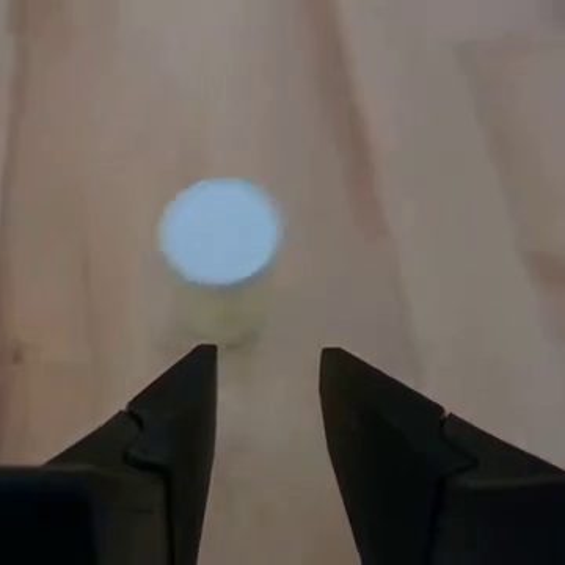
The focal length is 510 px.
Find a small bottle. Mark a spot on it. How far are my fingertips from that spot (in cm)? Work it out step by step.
Where the fingertips would meet: at (276, 376), depth ≈ 11.0 cm
Small bottle: at (220, 222), depth ≈ 11.3 cm
Forward = object depth − fingertip depth = 11.3 − 11.0 = 0.3 cm
Right of the fingertips ≈ -1.2 cm
Down from the fingertips ≈ -3.4 cm
Total distance = √(forward² + right² + down²) = √(0.3² + (-1.2)² + (-3.4)²) = 3.6 cm
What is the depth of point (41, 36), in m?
0.22
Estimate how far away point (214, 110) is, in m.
0.20
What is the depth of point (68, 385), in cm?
16.2
